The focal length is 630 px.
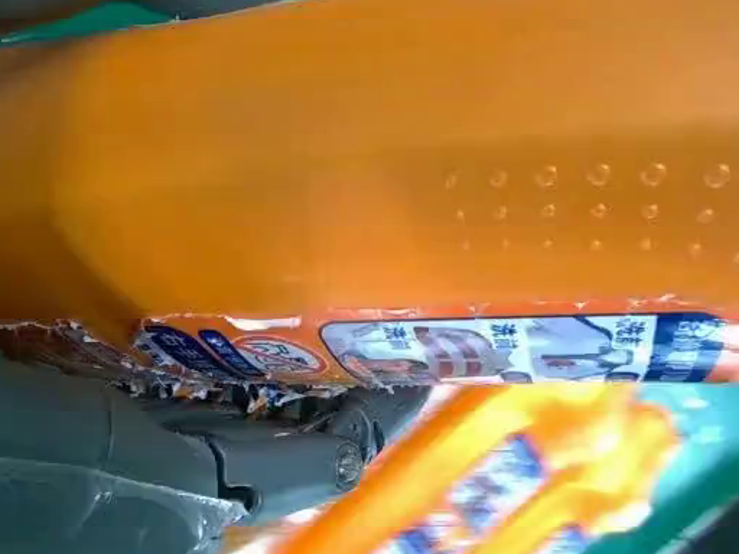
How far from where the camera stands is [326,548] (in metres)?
0.28

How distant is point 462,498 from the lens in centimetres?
30.0

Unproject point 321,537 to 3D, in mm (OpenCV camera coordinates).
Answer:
(-22, 118, 280)

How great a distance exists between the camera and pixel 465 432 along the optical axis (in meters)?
0.29

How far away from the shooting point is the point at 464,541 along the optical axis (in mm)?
308

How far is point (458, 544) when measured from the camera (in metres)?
0.31

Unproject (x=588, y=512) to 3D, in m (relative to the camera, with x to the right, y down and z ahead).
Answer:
(0.126, 0.138, 0.379)

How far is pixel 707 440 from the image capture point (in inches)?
23.37

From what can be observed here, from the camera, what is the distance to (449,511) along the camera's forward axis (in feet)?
0.98

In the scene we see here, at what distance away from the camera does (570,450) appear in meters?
0.32

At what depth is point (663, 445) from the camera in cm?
40.7

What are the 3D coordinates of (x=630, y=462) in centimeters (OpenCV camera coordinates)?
(15.4, 11.1, 38.9)
